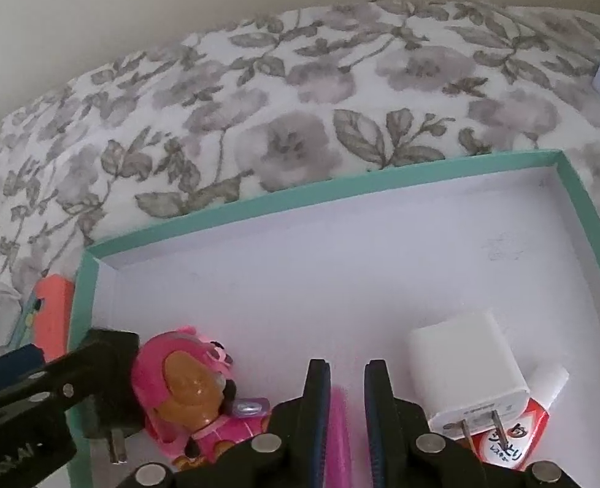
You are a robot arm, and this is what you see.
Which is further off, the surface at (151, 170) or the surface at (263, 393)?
The surface at (151, 170).
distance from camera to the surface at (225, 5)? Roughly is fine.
Around 37 cm.
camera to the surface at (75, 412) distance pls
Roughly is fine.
Around 17 cm.
